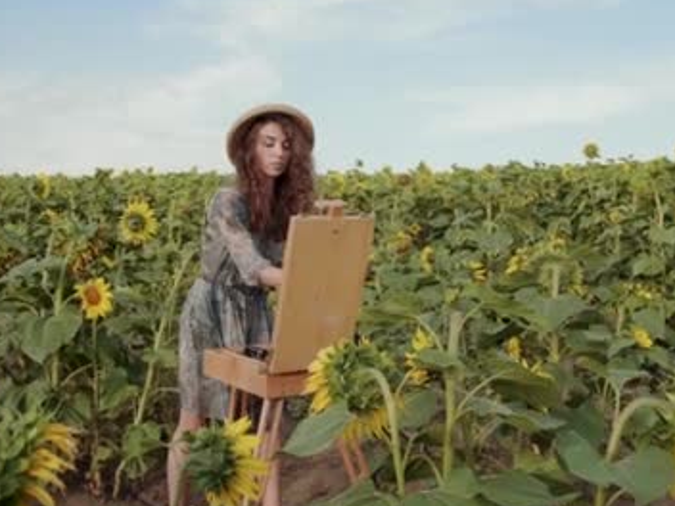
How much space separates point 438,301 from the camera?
3628 mm

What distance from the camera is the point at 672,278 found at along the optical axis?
490 cm

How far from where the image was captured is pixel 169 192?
10064 mm

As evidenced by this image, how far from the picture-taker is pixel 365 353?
1863 mm

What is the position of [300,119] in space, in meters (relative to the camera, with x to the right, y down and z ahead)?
(-0.14, -0.49, 3.77)

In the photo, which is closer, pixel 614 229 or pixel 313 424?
pixel 313 424

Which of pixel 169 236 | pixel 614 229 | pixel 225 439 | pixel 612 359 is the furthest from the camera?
pixel 169 236

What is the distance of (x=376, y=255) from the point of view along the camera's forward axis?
5.78 meters

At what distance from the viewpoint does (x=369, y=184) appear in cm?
877

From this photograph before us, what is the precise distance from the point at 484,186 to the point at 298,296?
15.8 feet

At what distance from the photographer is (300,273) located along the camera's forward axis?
121 inches

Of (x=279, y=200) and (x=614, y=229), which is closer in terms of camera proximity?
(x=279, y=200)

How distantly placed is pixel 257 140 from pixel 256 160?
70 mm

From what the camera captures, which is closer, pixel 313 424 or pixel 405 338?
pixel 313 424

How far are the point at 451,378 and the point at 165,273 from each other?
393 centimetres

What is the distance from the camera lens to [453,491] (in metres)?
1.56

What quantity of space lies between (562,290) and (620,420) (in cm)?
212

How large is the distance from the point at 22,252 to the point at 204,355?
1.15 meters

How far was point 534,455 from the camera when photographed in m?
2.19

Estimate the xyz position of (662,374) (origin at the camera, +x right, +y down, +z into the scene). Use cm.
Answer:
(142, 53, 438)

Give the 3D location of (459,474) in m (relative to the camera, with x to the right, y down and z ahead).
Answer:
(0.19, 0.35, 1.60)

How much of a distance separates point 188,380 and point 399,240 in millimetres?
2472

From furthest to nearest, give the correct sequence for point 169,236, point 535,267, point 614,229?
point 169,236
point 614,229
point 535,267
